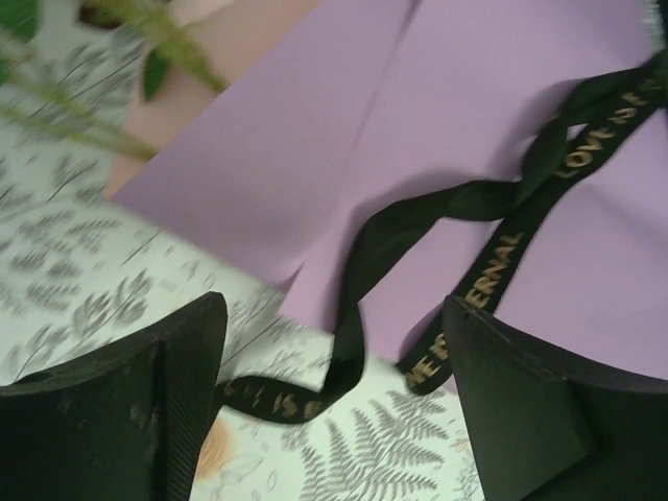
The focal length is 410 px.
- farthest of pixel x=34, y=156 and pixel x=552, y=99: pixel x=552, y=99
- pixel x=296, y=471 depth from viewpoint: 25.9 cm
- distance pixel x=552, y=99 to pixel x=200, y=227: 20.8 cm
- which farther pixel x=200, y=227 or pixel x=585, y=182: pixel x=585, y=182
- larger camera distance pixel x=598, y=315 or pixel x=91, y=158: pixel x=598, y=315
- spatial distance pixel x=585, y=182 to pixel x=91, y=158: 28.3 cm
